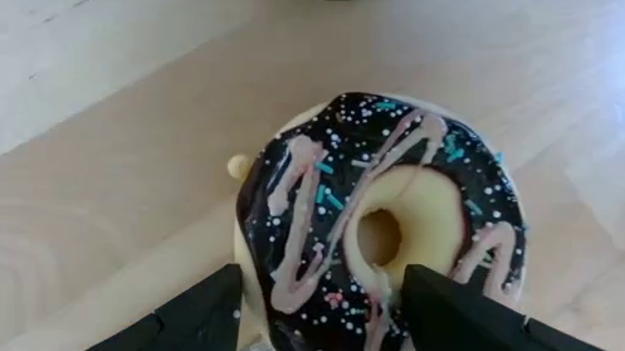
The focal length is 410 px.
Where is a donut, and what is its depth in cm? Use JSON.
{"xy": [372, 155], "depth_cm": 9.9}
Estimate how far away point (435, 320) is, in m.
0.08
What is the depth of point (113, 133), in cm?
11.9
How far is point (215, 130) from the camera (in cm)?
12.4
